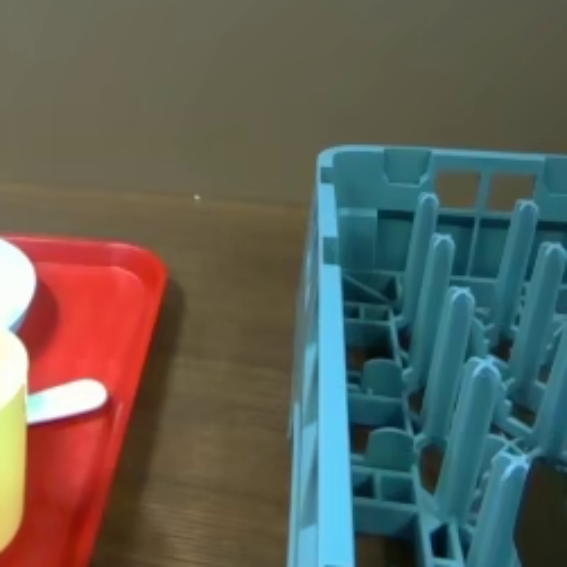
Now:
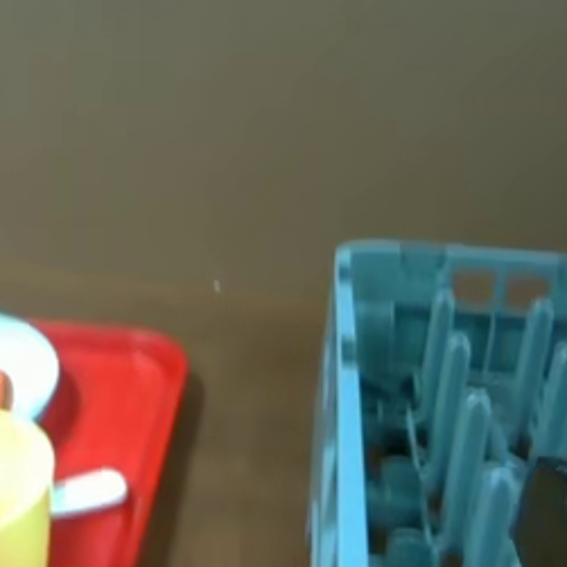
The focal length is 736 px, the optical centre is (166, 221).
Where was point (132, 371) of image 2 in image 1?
[110, 283]
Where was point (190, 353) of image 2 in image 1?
[170, 264]
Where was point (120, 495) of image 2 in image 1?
[100, 402]
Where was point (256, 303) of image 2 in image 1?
[237, 213]
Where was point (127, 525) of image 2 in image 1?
[107, 430]
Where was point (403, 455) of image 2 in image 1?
[385, 357]
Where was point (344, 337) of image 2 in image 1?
[326, 240]
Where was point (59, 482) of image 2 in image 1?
[37, 390]
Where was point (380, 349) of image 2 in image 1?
[363, 252]
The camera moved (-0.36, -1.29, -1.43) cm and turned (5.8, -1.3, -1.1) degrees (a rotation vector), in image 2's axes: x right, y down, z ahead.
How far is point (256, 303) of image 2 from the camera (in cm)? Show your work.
Match in image 1: (237, 213)
Lens distortion: small
With the camera's turn undone = (237, 213) rotated by (-5.8, 1.3, 1.1) degrees = (254, 289)
Disparity in y = 289 - 303 = -14 px
Pixels from centre = 289 - 221 = 68 px
Depth = (focal length * move down - pixels from centre * move ahead) / disparity = (736 * (-1.29) - 68 * (-1.43)) / (-14) = (-949.44 - (-97.24)) / (-14) = -852.2 / (-14) = 60.9 cm
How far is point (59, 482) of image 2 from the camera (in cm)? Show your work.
Match in image 1: (37, 390)
Lens distortion: small
With the camera's turn undone = (37, 390) rotated by (-5.8, 1.3, 1.1) degrees = (47, 467)
Disparity in y = 467 - 482 = -15 px
Pixels from centre = 467 - 221 = 246 px
Depth = (focal length * move down - pixels from centre * move ahead) / disparity = (736 * (-1.29) - 246 * (-1.43)) / (-15) = (-949.44 - (-351.78)) / (-15) = -597.66 / (-15) = 39.8 cm
